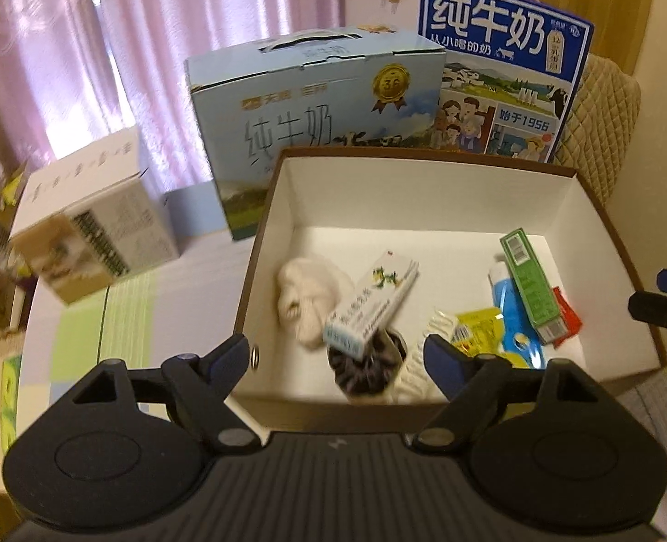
- What depth would a depth sensor at the camera report for the dark scrunchie located at (367,368)? Roughly is fine.
- 28 centimeters.
- What's the distance from my viewpoint to the surface at (400,20)? Roughly is fine.
- Its depth is about 66 centimeters.
- Compared with the yellow packet located at (477,329), is the surface at (161,166) farther from the camera? Write 1 for yes and 0 for no.
- 1
- What is the true 3D distance from the beige cloth located at (300,300) to the green carton located at (532,286)? Roughly is fine.
- 22 centimeters or so.
- Say the depth of the blue tube located at (514,318). Roughly is fine.
- Looks like 32 centimeters.
- Check which of the green carton located at (532,286) and the surface at (483,387) is farther from the camera.
- The green carton located at (532,286).
- Would you say the beige cloth located at (300,300) sits under 70 centimeters away from the camera? Write 1 for yes and 0 for no.
- 1
- As seen in the photo, which lies farther from the camera: the surface at (511,202) or the white medicine carton located at (374,302)?
- The farther one is the surface at (511,202).
